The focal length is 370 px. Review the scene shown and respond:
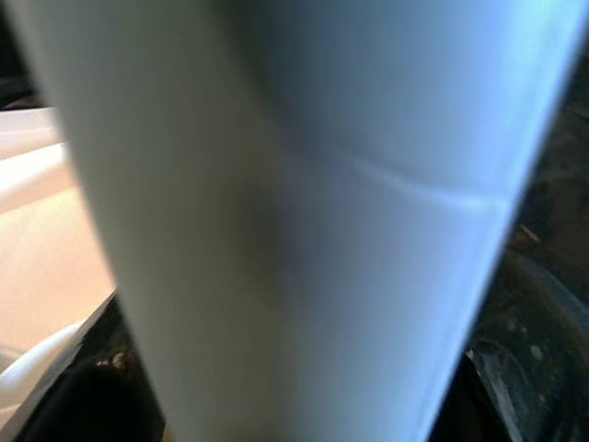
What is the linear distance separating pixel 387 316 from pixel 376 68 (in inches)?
1.70

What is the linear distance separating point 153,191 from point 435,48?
0.196ft

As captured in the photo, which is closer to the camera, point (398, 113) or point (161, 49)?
point (161, 49)

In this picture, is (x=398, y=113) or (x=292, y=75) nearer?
(x=292, y=75)

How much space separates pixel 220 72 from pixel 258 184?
0.019 metres

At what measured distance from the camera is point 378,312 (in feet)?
0.205

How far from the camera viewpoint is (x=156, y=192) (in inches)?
2.59

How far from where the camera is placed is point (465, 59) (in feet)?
0.263

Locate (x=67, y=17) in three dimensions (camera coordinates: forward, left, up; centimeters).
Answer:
(10.0, 6.3, 5.5)

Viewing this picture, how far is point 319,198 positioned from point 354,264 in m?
0.013

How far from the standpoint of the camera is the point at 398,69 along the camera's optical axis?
0.218ft

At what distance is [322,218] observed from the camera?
0.199 ft

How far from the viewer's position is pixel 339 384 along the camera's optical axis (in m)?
0.062

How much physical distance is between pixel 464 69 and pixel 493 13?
13 millimetres

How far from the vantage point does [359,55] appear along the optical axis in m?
0.062

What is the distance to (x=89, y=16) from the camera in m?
0.083

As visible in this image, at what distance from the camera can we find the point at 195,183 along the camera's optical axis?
0.199 ft

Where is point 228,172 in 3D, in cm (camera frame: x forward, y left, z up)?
(6.0, 1.1, 0.7)

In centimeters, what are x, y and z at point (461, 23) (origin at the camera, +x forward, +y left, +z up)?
(7.2, -3.3, 3.9)

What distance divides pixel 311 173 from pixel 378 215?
0.017 metres
